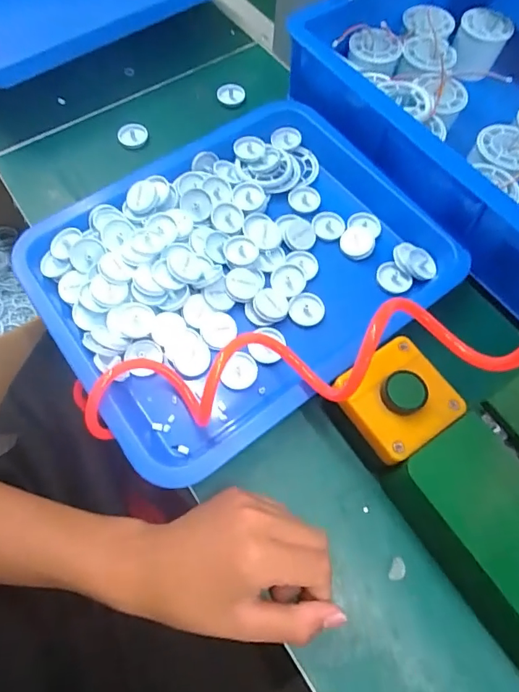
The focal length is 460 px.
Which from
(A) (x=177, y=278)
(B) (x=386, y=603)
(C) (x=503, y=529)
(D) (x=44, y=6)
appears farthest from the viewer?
(D) (x=44, y=6)

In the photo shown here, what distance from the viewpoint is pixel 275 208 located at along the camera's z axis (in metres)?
0.44

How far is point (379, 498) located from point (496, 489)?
0.08 metres

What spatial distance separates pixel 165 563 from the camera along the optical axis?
11.68 inches

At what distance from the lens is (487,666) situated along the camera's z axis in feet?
1.03

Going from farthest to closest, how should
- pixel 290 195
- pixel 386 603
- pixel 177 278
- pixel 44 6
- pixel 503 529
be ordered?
pixel 44 6, pixel 290 195, pixel 177 278, pixel 386 603, pixel 503 529

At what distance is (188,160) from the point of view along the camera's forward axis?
17.05 inches

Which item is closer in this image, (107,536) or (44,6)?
(107,536)

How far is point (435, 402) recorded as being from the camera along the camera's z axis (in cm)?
32.7

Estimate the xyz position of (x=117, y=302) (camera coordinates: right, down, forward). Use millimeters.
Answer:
(-119, -37, 375)

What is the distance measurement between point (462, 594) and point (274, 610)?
0.13 metres

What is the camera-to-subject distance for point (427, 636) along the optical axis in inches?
12.75

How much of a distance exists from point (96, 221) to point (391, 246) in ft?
0.89

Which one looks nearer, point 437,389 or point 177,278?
point 437,389

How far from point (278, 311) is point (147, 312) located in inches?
4.34

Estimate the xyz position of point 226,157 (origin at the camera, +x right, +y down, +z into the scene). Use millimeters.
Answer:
(-34, -190, 447)

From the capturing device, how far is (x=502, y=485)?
1.011 feet

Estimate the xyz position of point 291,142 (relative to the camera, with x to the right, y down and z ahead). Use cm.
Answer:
(3.3, -21.4, 47.0)

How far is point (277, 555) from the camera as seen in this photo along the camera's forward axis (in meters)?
0.28

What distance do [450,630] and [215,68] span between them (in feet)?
1.92

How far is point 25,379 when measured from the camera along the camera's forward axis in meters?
0.57

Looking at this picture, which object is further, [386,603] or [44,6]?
[44,6]

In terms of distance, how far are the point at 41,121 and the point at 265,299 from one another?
1.114 feet
